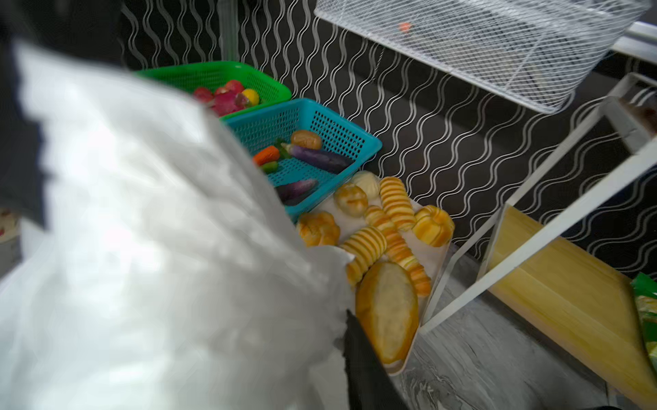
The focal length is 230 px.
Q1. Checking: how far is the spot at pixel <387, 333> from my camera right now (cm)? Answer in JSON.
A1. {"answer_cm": 32.1}

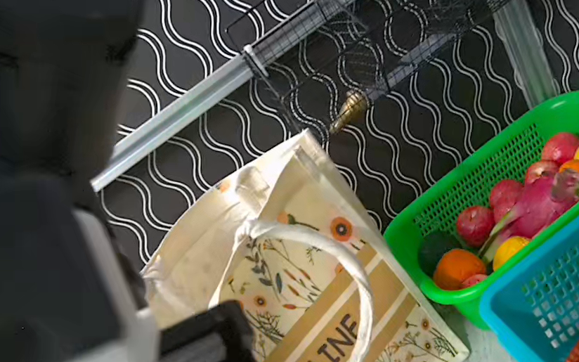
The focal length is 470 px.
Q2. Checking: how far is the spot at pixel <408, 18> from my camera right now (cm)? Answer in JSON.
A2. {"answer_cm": 69.5}

